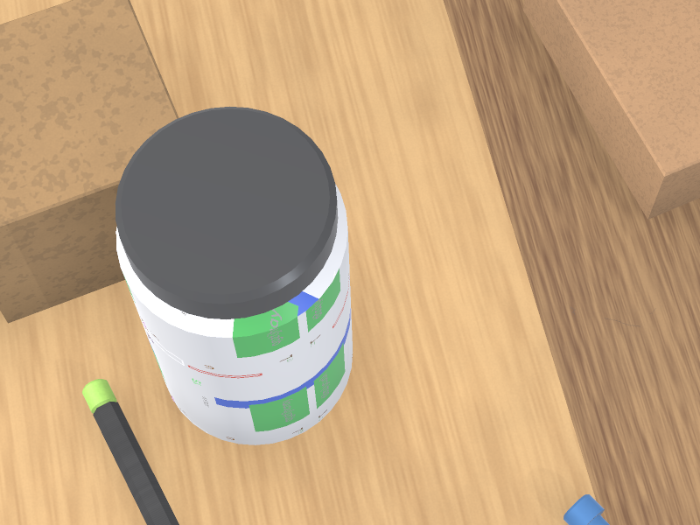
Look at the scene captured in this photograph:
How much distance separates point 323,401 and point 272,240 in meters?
0.105

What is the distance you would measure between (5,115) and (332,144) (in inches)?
5.20

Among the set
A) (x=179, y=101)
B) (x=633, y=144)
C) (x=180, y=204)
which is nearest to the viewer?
(x=180, y=204)

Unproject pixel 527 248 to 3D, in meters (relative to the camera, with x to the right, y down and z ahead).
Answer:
(0.067, -0.005, 0.536)

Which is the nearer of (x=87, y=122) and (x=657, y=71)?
(x=87, y=122)

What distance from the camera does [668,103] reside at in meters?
0.520

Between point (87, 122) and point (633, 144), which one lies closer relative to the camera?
point (87, 122)

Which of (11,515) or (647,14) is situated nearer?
(11,515)

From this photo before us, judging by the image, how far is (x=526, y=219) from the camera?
54.1 centimetres

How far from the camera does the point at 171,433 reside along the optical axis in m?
0.506

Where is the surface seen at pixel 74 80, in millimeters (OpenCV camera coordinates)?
(-94, -62, 486)

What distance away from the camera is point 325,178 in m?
0.405

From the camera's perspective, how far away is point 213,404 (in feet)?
1.522

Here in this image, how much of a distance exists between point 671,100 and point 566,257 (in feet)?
0.227

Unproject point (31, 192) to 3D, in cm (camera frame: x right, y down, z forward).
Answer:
(-10.5, -2.3, 46.8)

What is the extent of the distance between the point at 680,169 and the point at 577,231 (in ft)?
0.159

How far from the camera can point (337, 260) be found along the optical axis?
16.33 inches

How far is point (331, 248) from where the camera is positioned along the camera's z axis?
40.7 cm

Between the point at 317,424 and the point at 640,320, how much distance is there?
125 millimetres

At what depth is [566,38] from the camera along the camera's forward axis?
547 millimetres

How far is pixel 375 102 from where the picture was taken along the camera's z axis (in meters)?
0.562

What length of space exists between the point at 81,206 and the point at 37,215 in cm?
1.5

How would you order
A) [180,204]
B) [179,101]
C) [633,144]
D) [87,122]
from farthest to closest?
[179,101], [633,144], [87,122], [180,204]
